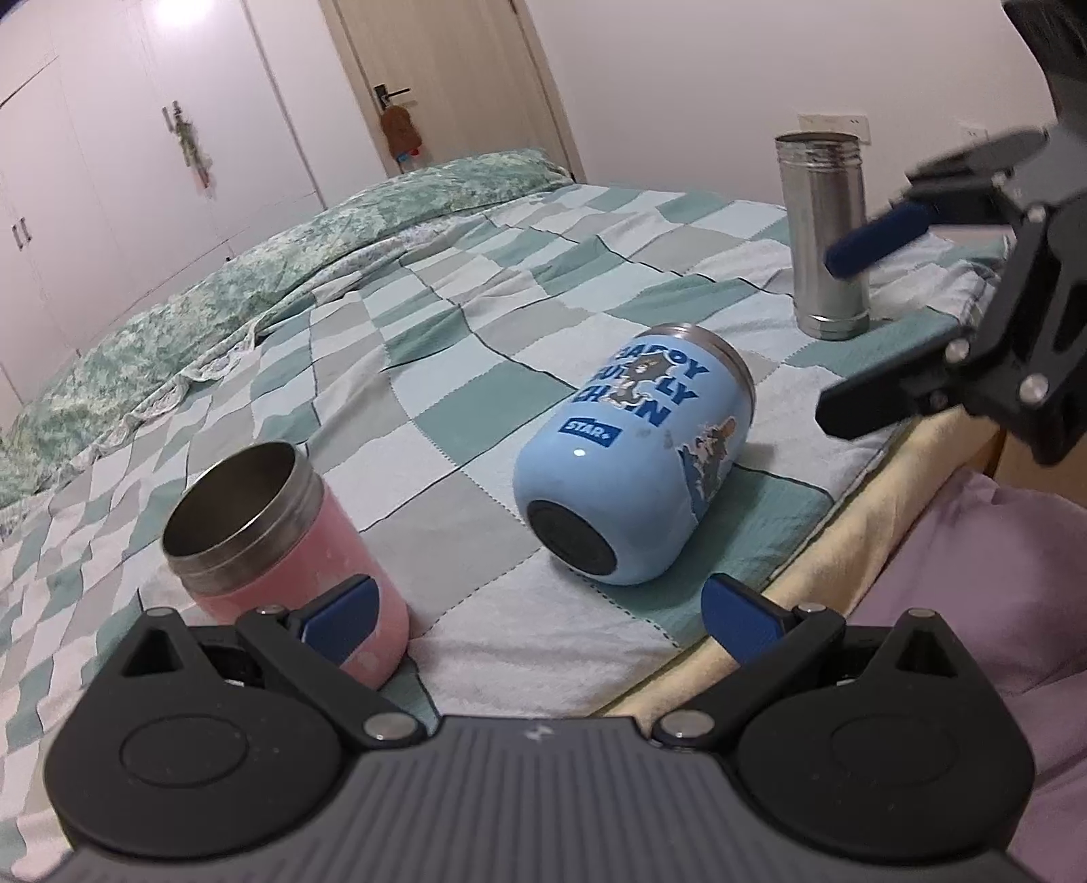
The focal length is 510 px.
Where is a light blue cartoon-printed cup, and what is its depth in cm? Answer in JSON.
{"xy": [638, 455], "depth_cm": 18.9}
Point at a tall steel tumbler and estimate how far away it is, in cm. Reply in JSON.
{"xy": [821, 230], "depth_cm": 28.0}
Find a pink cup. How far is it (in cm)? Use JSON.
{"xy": [286, 563], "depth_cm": 16.8}
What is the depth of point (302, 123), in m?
1.60
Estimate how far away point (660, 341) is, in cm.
22.7
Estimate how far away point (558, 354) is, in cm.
41.9
